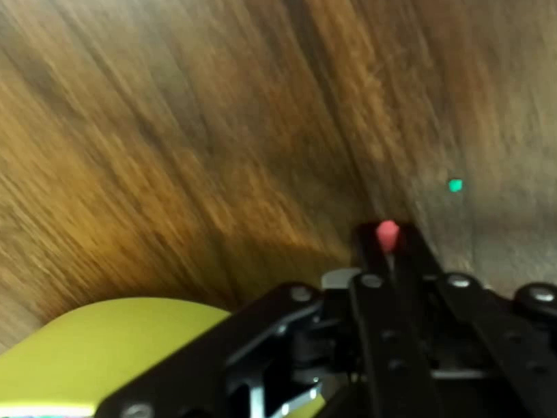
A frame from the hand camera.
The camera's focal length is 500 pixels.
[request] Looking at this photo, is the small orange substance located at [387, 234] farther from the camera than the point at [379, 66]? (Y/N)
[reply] Y
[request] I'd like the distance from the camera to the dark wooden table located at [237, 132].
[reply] 0.149 m
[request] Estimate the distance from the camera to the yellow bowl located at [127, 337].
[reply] 0.156 m
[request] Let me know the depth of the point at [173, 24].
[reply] 0.131 m
